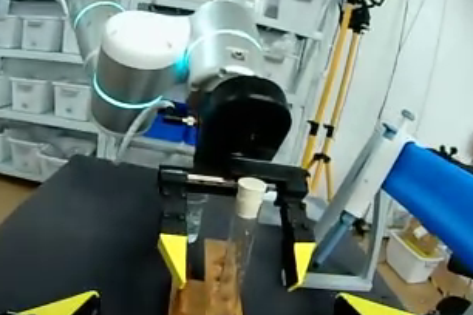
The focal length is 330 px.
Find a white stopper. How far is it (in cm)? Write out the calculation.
Pixel: (252, 189)
Edges: (249, 218), (253, 179)
Apparent size = √((253 − 249)² + (218 − 179)²) = 39 px
Physical size ≈ 3.0 cm
Distance = focal length × physical size ÷ apparent size = 330 × 3.0 ÷ 39 = 25.4 cm
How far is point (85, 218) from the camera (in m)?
0.543
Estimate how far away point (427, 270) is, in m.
1.917
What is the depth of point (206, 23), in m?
0.379
